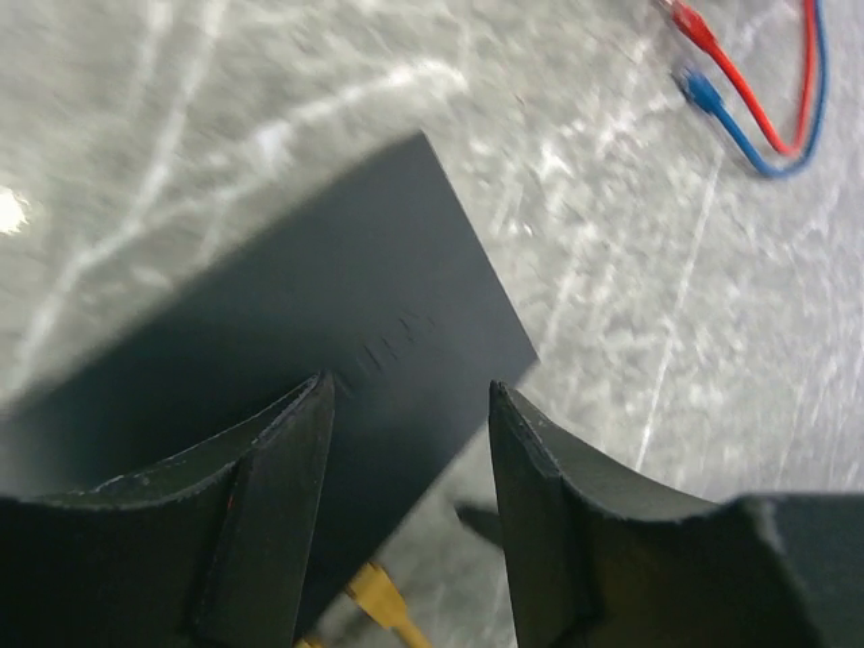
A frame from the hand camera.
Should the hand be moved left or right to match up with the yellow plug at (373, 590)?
I'm going with left.

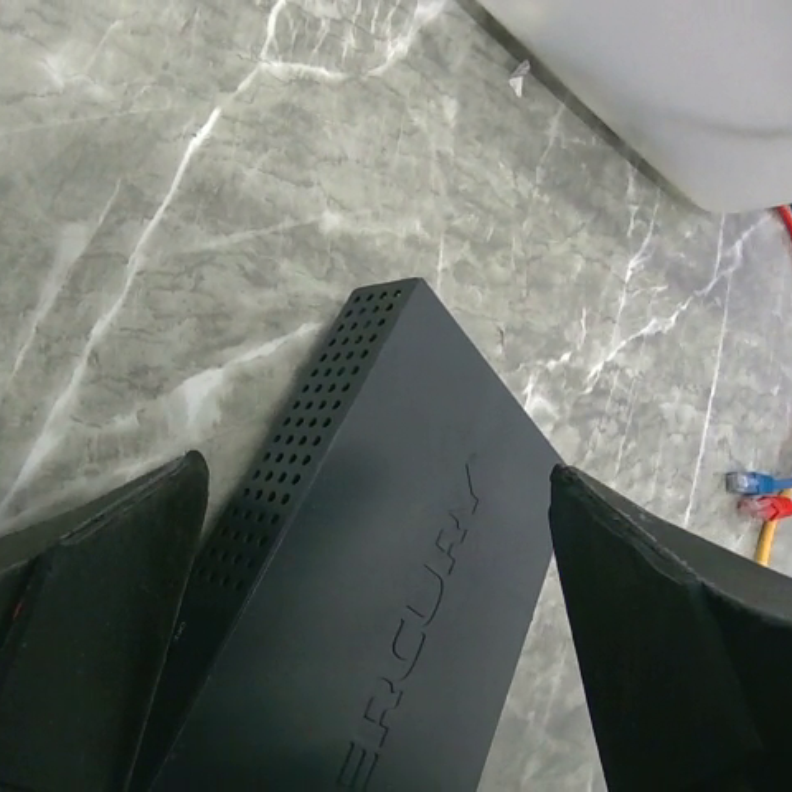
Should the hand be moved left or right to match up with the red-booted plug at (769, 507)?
I'm going with right.

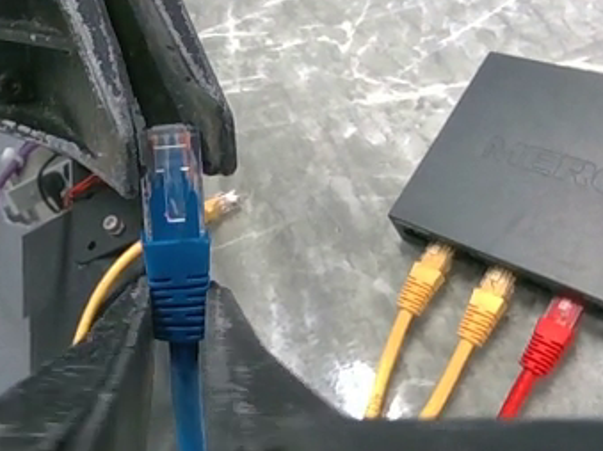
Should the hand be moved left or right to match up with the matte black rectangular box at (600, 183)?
I'm going with right.

